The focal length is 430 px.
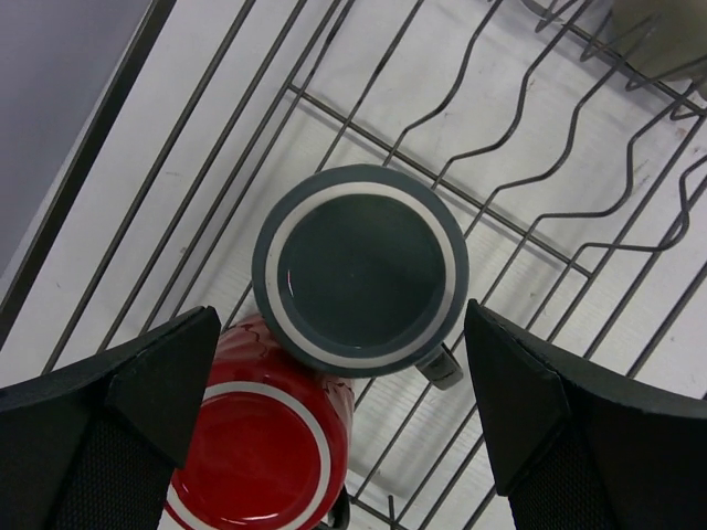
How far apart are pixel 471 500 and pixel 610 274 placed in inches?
6.77

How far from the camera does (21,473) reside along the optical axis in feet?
0.21

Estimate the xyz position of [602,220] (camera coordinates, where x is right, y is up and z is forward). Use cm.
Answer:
(15.0, 3.0, 26.5)

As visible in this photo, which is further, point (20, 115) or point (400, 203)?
point (20, 115)

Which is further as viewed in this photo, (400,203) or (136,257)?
(136,257)

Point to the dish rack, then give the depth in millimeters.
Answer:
[442,179], 264 millimeters

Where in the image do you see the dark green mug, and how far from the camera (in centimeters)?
(359, 271), 16.1 centimeters

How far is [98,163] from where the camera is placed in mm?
269

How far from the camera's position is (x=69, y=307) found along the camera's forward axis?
277mm

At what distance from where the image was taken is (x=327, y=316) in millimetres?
163

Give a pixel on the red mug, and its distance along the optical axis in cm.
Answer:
(260, 442), 16.7 cm

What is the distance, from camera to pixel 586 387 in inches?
3.11

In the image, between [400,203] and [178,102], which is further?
[178,102]

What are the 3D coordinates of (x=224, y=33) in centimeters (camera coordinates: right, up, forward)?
(-8.2, 14.3, 25.9)

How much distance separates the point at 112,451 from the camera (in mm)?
87

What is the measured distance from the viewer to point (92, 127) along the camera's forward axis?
0.26 m

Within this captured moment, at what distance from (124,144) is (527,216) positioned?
25.5cm

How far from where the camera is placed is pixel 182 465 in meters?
0.12

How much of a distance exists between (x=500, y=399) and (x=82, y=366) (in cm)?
10.1

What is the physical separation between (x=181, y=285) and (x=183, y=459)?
0.553ft
